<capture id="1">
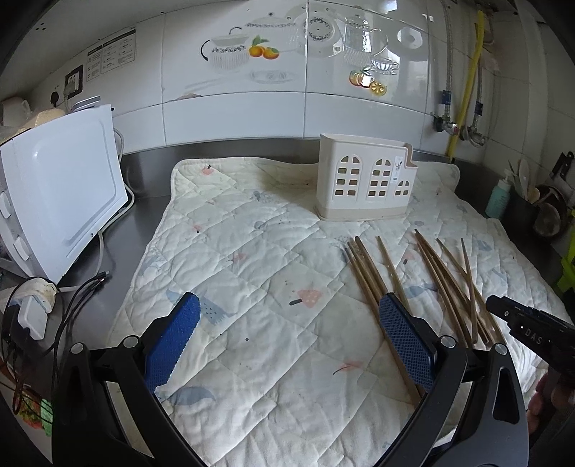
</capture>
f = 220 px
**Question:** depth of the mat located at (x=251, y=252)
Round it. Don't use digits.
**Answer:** Twelve inches

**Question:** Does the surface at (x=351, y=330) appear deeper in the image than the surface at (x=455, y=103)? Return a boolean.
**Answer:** False

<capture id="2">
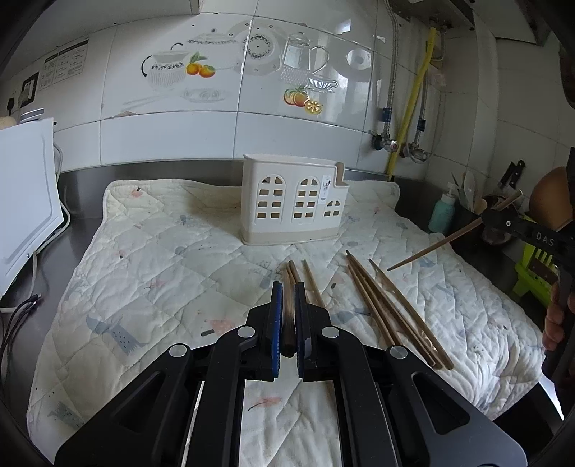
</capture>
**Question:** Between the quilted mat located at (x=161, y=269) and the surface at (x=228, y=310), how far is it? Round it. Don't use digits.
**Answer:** Five inches

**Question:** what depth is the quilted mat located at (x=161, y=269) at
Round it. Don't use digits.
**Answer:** Eleven inches

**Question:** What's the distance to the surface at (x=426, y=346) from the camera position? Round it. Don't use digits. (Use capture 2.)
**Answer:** Eight inches

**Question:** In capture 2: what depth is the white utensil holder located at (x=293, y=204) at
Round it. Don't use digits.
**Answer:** Fourteen inches

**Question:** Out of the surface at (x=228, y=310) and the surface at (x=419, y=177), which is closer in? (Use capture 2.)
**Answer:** The surface at (x=228, y=310)

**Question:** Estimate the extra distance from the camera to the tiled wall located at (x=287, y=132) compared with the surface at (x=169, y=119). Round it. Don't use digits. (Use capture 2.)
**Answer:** Four inches

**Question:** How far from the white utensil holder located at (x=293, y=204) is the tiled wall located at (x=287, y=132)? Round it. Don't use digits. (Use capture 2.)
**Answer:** Nine inches

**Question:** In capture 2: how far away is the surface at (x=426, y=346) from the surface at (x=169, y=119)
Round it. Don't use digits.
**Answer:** Twenty-three inches

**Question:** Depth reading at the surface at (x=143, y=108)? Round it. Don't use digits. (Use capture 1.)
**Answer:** Fifteen inches

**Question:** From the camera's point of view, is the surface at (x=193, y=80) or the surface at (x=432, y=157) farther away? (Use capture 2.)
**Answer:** The surface at (x=432, y=157)

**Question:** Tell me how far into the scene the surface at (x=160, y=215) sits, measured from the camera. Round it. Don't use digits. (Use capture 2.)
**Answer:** Sixteen inches

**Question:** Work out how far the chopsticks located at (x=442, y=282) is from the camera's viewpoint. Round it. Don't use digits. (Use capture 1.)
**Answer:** Ten inches

